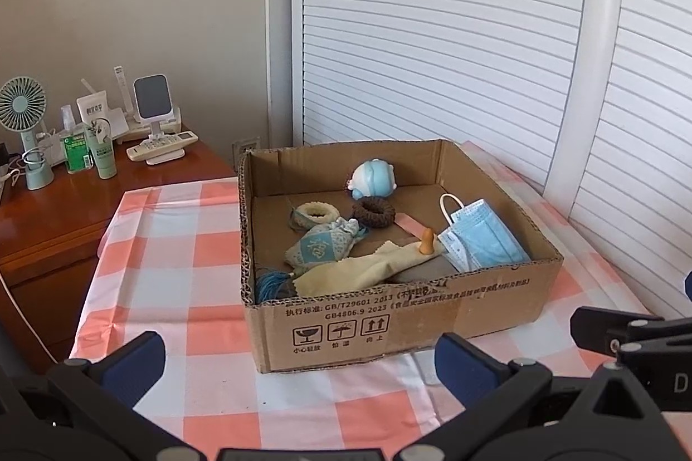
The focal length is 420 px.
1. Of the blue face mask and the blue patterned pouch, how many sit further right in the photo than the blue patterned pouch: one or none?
One.
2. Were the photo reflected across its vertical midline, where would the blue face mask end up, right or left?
Left.
